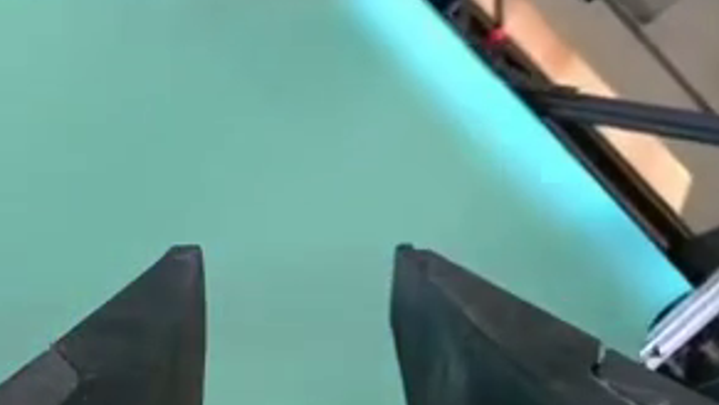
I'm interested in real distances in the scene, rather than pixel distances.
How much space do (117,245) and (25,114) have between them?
0.105m

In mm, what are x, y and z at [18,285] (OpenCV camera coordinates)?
(-198, 49, 446)

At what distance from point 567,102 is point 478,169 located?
11.6 centimetres

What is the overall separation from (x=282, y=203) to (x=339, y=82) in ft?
0.460

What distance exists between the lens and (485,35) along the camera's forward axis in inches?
31.80

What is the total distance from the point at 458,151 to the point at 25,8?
1.268 ft

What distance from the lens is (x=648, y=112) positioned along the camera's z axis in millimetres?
758

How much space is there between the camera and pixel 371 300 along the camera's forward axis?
0.602 m

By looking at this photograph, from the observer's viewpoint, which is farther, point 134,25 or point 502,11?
point 502,11

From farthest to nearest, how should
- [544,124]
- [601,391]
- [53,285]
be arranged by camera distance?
[544,124] > [53,285] > [601,391]

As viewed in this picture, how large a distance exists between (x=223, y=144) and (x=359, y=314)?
0.516 ft

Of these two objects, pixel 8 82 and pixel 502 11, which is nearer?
pixel 8 82

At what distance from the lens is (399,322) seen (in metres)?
0.107

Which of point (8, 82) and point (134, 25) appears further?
point (134, 25)

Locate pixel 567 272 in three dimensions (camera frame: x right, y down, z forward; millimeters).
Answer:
(178, 60, 746)

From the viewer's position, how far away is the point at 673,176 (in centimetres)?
92.2

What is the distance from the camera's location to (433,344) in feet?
0.306

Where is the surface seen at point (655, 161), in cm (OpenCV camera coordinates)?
(31.1, -4.6, 91.1)

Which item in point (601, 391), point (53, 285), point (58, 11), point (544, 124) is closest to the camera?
point (601, 391)

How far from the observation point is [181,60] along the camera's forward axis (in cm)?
58.6

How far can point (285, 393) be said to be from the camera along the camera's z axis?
0.526 meters

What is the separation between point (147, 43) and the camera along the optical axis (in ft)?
1.886

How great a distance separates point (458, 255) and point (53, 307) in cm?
33.9
